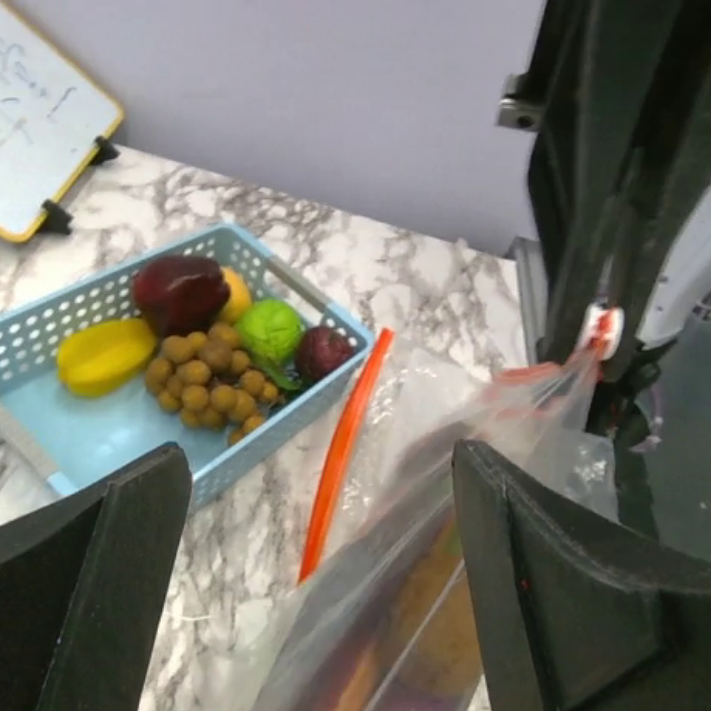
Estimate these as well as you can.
### Would you mind estimating how wide the yellow fruit at pixel (104, 354) is? Use a full sentence.
A grasp on the yellow fruit at pixel (104, 354) requires a jaw opening of about 57 mm.

### Tell me how wide the basket at pixel (73, 439) is. Use a full sentence.
The true width of the basket at pixel (73, 439) is 300 mm.

### how long is the thing, the yellow fruit at pixel (104, 354)
Use a full sentence.
In the real world, the longest dimension of the yellow fruit at pixel (104, 354) is about 88 mm.

### Tell me how far it is between the yellow fruit at pixel (104, 354) and the basket at pixel (73, 439). Use a full sentence.
Measured in 3D, the distance from the yellow fruit at pixel (104, 354) to the basket at pixel (73, 439) is 77 mm.

